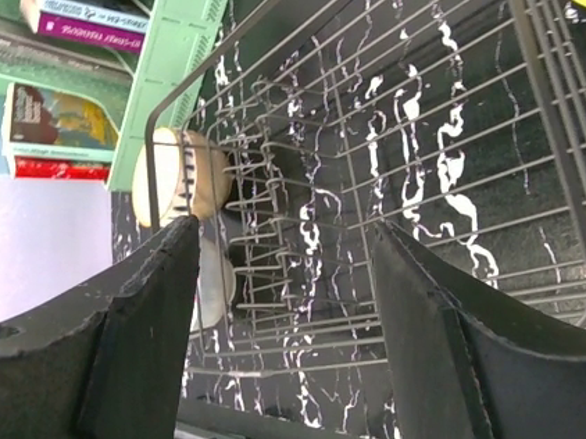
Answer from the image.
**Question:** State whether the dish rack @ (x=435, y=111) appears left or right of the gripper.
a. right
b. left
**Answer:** a.

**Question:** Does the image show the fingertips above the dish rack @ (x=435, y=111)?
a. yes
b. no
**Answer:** b.

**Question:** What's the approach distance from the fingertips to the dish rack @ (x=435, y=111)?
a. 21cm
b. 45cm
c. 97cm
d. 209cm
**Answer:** a.

